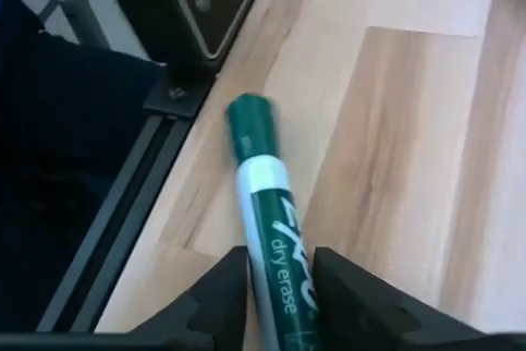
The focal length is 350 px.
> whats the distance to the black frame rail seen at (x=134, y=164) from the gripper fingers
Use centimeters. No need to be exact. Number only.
6
